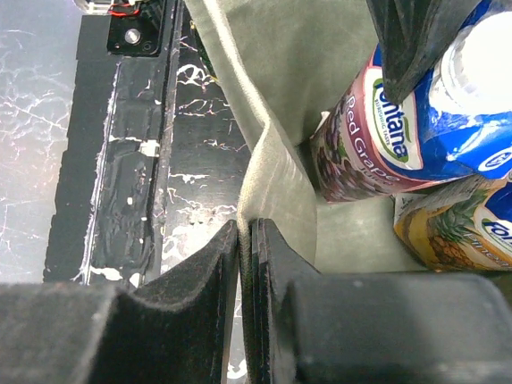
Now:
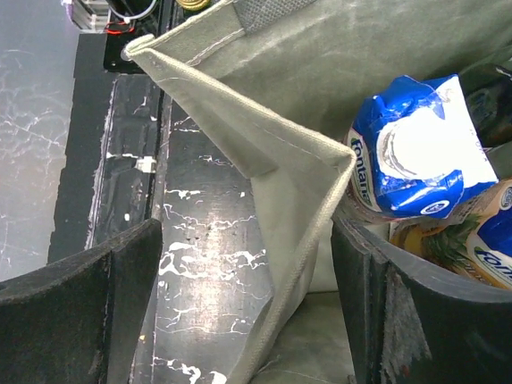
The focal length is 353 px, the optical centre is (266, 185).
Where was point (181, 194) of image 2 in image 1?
[185, 178]
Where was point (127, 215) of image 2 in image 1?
[130, 199]
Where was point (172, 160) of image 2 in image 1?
[176, 144]
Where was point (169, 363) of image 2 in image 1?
hidden
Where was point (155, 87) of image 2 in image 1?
[159, 71]
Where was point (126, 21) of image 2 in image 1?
[131, 3]
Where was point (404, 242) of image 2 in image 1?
[409, 226]
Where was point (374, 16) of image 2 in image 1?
out of view
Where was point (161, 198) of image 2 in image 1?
[164, 182]
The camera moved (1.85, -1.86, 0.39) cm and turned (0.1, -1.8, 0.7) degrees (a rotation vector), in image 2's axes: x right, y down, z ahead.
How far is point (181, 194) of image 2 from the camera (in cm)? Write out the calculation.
In image 1: (185, 178)
Lens distortion: small
Corrected for the turn = (185, 178) rotated by (-0.1, 1.8, -0.7) degrees = (197, 180)
Shift in x = 197 - 181 = 16 px
Pixels from centre = 197 - 266 = -69 px
Depth = (focal length * move right - pixels from centre * move ahead) / shift = (353 * 1.85 - (-69) * 0.39) / 16 = (653.05 - (-26.91)) / 16 = 679.96 / 16 = 42.5 cm
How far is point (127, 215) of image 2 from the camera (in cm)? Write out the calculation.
In image 1: (130, 199)
Lens distortion: small
Corrected for the turn = (130, 199) rotated by (-0.1, 1.8, -0.7) degrees = (143, 201)
Shift in x = 143 - 127 = 16 px
Pixels from centre = 143 - 266 = -123 px
Depth = (focal length * move right - pixels from centre * move ahead) / shift = (353 * 1.85 - (-123) * 0.39) / 16 = (653.05 - (-47.97)) / 16 = 701.02 / 16 = 43.8 cm
